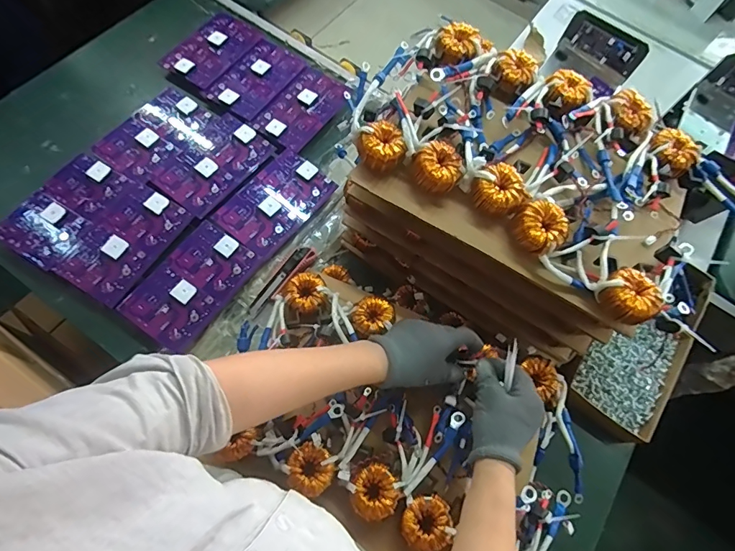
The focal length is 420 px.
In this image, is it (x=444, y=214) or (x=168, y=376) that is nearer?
(x=168, y=376)

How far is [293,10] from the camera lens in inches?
40.45

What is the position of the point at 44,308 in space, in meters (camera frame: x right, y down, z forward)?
(-0.939, 0.095, 1.226)

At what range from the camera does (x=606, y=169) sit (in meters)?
0.55

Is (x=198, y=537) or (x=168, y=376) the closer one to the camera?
(x=198, y=537)

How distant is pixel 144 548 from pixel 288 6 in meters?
1.13

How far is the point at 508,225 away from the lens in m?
0.53

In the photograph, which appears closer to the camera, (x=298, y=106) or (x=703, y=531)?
(x=298, y=106)

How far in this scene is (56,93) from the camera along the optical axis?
0.81 metres

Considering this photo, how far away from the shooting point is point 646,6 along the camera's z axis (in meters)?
1.10

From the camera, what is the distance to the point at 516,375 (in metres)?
0.47

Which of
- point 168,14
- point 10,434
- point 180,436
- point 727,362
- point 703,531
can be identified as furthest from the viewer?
point 703,531

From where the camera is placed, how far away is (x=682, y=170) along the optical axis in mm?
554

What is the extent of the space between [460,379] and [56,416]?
0.42 metres

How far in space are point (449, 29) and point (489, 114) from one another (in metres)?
0.15

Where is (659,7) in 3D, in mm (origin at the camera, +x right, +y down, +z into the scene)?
(757, -694, 1091)

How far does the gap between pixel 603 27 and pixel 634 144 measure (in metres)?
0.34

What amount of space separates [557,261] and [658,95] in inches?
35.82

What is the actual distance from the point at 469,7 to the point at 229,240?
1013 millimetres

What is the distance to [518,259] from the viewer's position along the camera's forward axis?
52.1 cm

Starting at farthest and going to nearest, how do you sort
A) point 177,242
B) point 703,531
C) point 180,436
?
point 703,531
point 177,242
point 180,436

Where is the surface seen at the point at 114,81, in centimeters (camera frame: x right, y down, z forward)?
(-50.9, -39.0, 84.8)

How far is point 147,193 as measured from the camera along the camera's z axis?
0.74 metres
